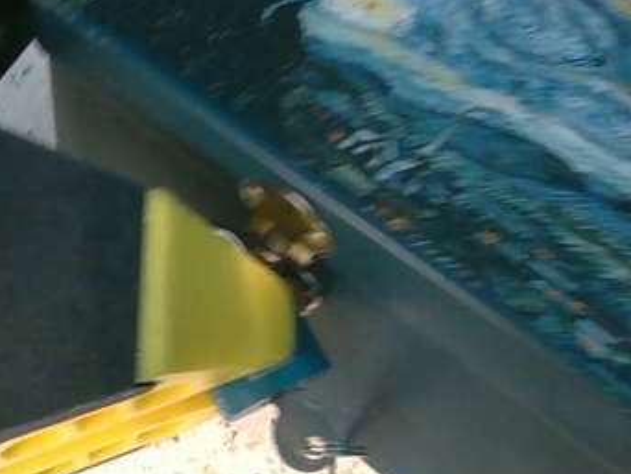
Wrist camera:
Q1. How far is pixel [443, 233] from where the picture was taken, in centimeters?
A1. Close to 13.0cm.

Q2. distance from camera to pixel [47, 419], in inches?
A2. 4.1in.

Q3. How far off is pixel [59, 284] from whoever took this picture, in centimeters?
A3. It's roughly 11.4cm from the lens.

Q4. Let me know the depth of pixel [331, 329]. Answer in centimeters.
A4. Depth: 16.0cm.

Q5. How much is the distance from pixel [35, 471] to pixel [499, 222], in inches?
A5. 3.8in or so.

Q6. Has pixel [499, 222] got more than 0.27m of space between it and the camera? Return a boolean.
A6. False

